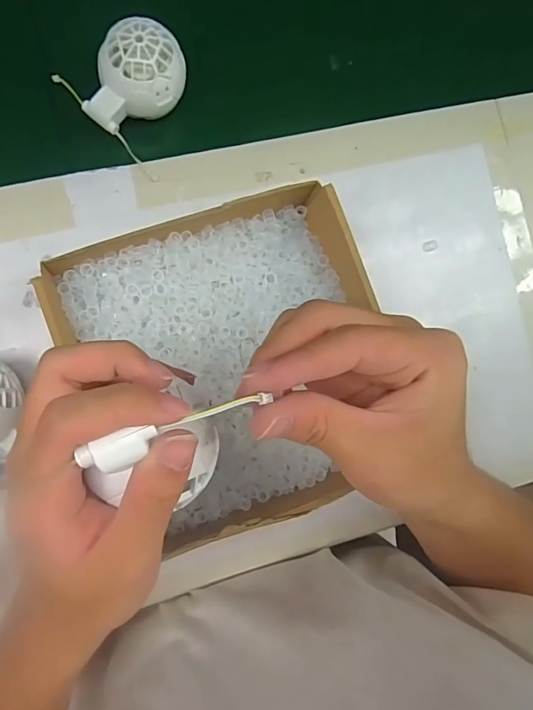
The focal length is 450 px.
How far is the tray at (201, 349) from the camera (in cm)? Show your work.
Edge pixels: (179, 218), (280, 522)
Real size: about 23.1 cm
Apparent size = sqrt((280 - 179)^2 + (522 - 218)^2) = 320 px
Depth = focal length * real size / apparent size = 450 * 23.1 / 320 = 32.5 cm
